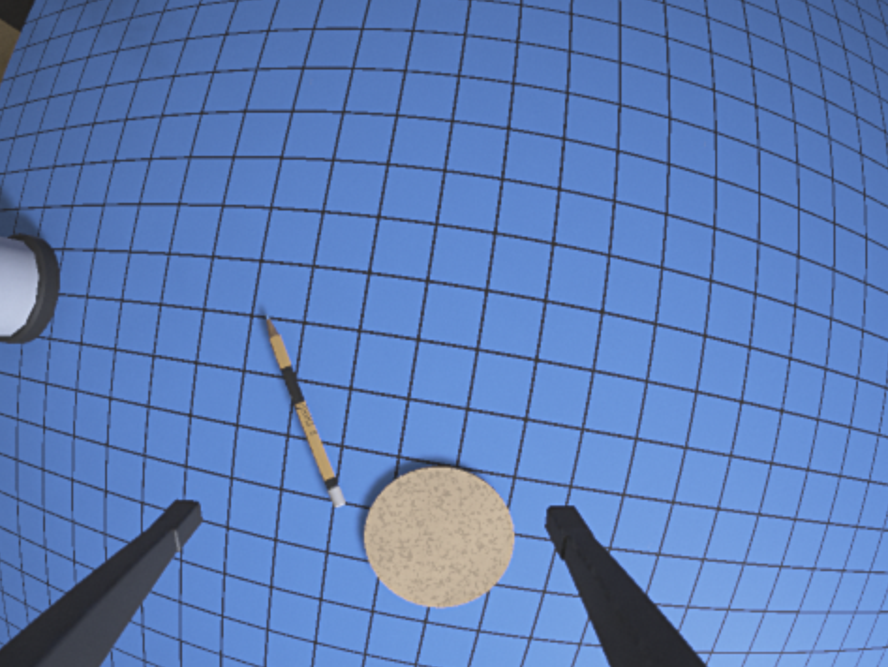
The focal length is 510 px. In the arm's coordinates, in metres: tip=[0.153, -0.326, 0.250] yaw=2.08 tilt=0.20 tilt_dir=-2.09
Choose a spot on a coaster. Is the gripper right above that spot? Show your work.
Coaster: pixel (440, 536)
Spot straight below the gripper: (421, 430)
Error right in the image ~ 0.013 m
Error up in the image ~ -0.065 m
Image right, in the arm's axes = (cos(yaw), sin(yaw)) = (cos(2.08), sin(2.08)) = (-0.487, 0.873)
Image up, in the arm's axes = (-sin(yaw), cos(yaw)) = (-0.873, -0.487)
Move = error right * image right + error up * image up = 0.013 * (-0.487, 0.873) + (-0.065) * (-0.873, -0.487) = (0.050, 0.043) m
Goal = tip + move = (0.153, -0.326) + (0.050, 0.043) = (0.203, -0.283) m
Length of the move = sqrt(0.050**2 + 0.043**2) = 0.066 m
Lined up (within 0.02 m)? 0.066 >= 0.02, so no
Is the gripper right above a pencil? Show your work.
Pencil: pixel (305, 416)
Spot straight below the gripper: (421, 430)
Error right in the image ~ -0.070 m
Error up in the image ~ 0.007 m
Image right, in the arm's axes = (cos(yaw), sin(yaw)) = (cos(2.08), sin(2.08)) = (-0.487, 0.873)
Image up, in the arm's axes = (-sin(yaw), cos(yaw)) = (-0.873, -0.487)
Move = error right * image right + error up * image up = -0.070 * (-0.487, 0.873) + 0.007 * (-0.873, -0.487) = (0.028, -0.065) m
Goal = tip + move = (0.153, -0.326) + (0.028, -0.065) = (0.181, -0.391) m
Length of the move = sqrt(0.028**2 + (-0.065)**2) = 0.071 m
Lined up (within 0.02 m)? 0.071 >= 0.02, so no
